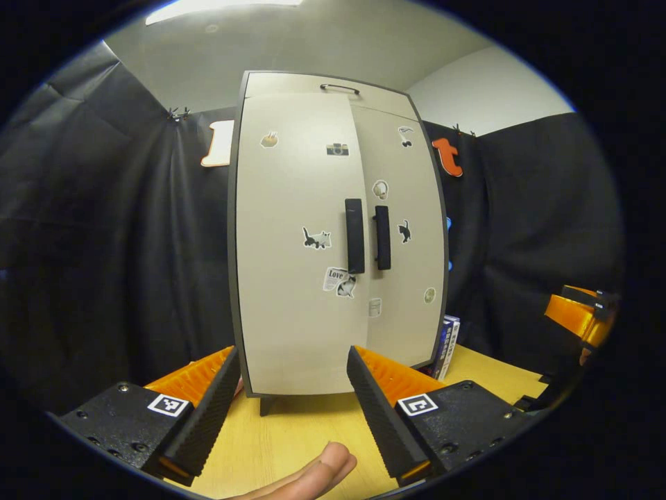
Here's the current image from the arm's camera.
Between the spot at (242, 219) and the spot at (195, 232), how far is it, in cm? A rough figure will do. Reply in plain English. The Euclidean distance from the spot at (195, 232) to the spot at (242, 219) measures 58 centimeters.
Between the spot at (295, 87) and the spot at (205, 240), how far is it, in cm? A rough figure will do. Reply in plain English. The Euclidean distance from the spot at (205, 240) to the spot at (295, 87) measures 71 centimeters.
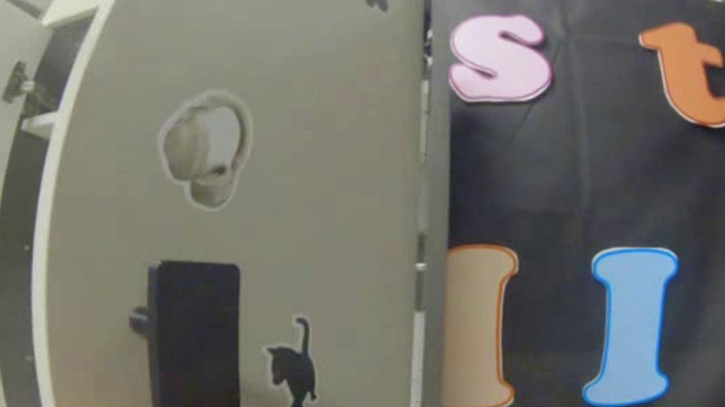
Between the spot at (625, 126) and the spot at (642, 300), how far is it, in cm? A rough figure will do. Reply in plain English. The Euclidean distance from the spot at (642, 300) to the spot at (625, 126) measures 35 centimeters.
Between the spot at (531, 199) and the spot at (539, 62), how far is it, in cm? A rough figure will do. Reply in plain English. The Euclidean distance from the spot at (539, 62) to the spot at (531, 199) measures 31 centimeters.
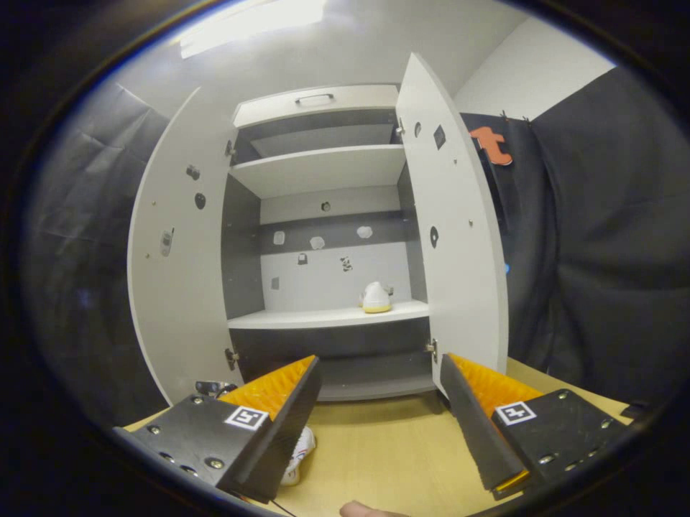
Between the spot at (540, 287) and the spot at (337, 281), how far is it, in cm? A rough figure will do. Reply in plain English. The Euclidean distance from the spot at (337, 281) to the spot at (540, 287) measures 90 centimeters.
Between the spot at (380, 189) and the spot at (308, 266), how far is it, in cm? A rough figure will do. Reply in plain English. The Euclidean distance from the spot at (308, 266) to the spot at (380, 189) measures 41 centimeters.
